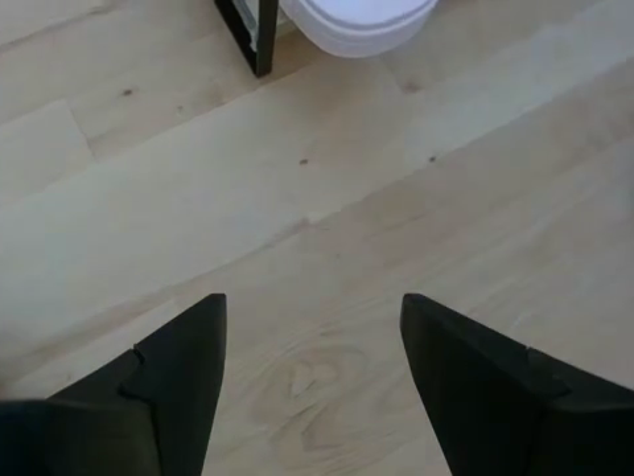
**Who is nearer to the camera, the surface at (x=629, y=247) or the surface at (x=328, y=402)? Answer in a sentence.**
The surface at (x=328, y=402) is closer.

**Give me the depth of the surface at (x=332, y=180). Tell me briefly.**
Maybe 27.1 centimetres.

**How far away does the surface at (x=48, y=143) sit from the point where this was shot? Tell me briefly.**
Depth: 24.3 centimetres.

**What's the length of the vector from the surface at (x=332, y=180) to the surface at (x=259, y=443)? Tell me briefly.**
Best guess: 16.2 centimetres.

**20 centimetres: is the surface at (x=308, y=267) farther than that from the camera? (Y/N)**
Y

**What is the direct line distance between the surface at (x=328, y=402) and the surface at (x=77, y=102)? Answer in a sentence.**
I get 23.6 centimetres.

